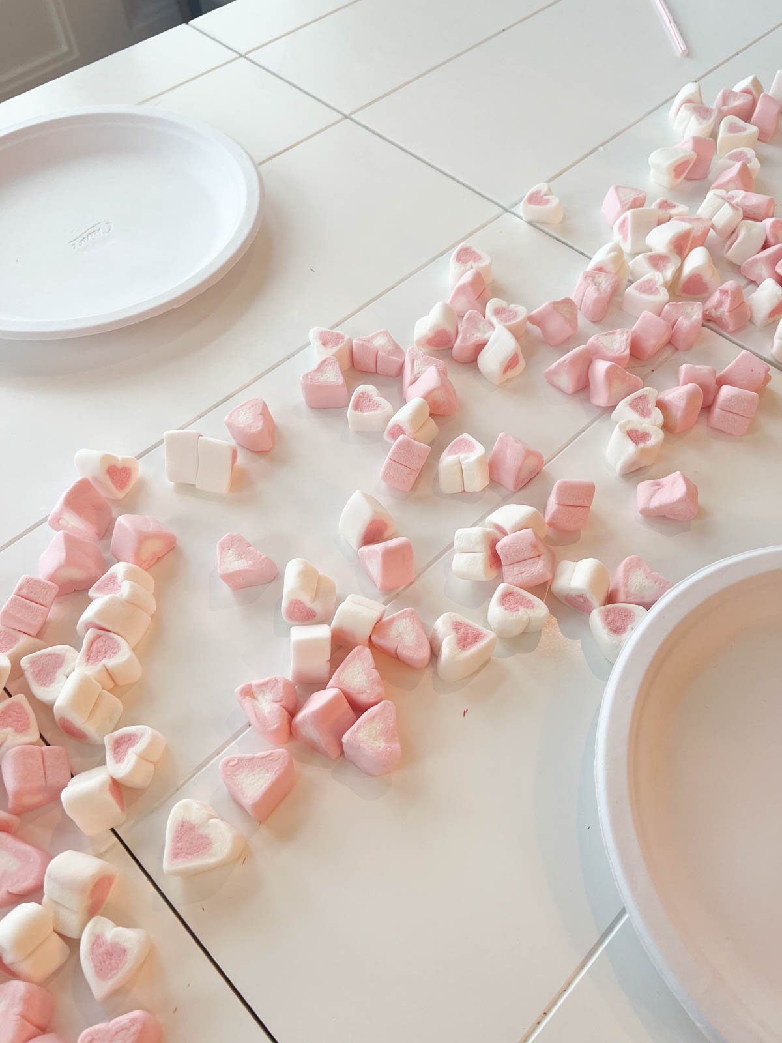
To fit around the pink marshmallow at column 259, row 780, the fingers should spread 3.0cm.
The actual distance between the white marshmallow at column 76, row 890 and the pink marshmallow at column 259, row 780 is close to 8.3cm.
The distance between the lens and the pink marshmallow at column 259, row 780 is 54.6cm.
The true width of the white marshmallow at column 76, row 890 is 3.2cm.
